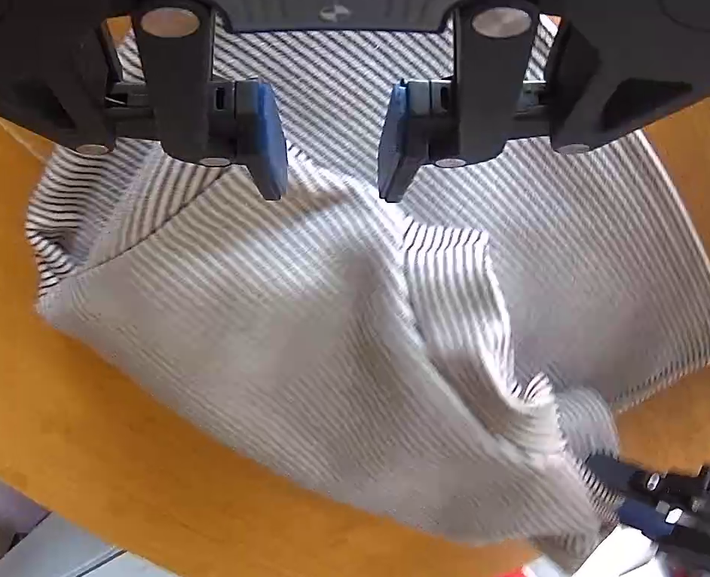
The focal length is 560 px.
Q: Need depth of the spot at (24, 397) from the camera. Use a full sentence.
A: From where the picture was taken, the spot at (24, 397) is about 12.3 inches away.
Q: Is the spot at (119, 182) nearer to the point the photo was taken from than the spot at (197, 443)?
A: yes
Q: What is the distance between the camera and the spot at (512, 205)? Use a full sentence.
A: Looking through the camera, the spot at (512, 205) is about 9.6 inches away.
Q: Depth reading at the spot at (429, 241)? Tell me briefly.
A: The scene depth at the spot at (429, 241) is 8.7 inches.
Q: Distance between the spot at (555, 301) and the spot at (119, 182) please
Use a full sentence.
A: The spot at (555, 301) and the spot at (119, 182) sit about 8.4 inches from each other.
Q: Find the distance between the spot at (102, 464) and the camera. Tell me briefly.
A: The depth of the spot at (102, 464) is 13.8 inches.
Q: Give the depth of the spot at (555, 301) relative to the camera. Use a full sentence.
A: The camera sees the spot at (555, 301) at a depth of 10.8 inches.
